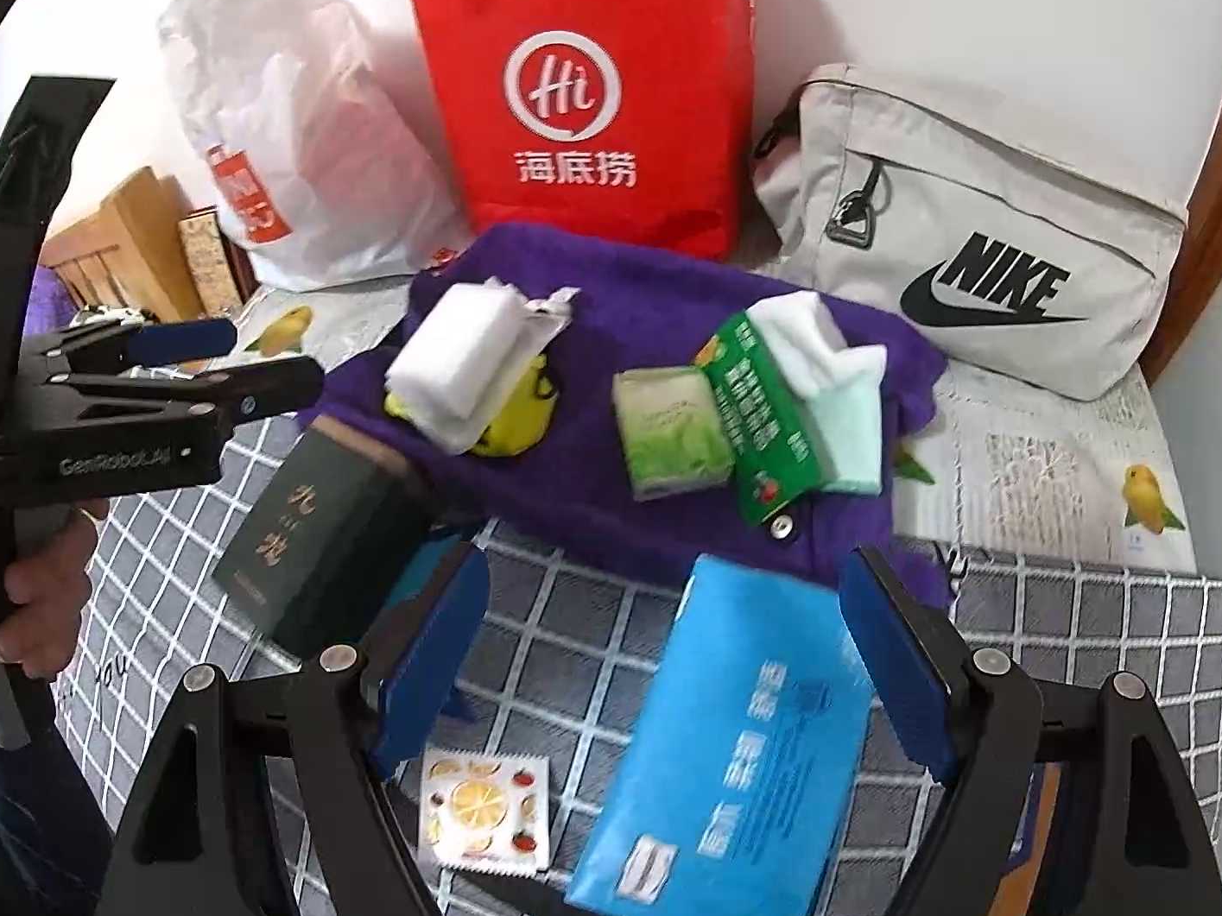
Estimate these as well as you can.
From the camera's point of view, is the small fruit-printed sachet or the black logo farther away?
The black logo

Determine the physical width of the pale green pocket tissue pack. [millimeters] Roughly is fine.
Around 55 mm

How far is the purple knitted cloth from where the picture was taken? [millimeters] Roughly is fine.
Around 249 mm

